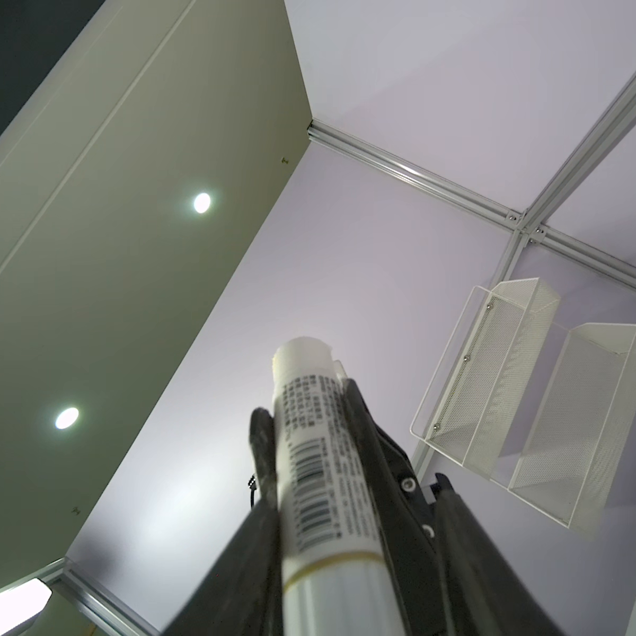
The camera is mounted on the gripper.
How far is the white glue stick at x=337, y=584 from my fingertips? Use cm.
2.3
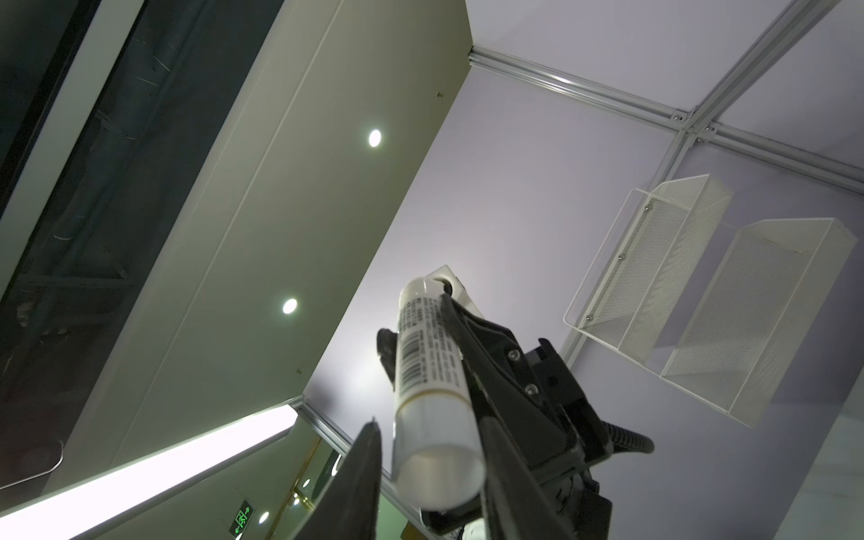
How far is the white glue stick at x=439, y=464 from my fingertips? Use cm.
1.9
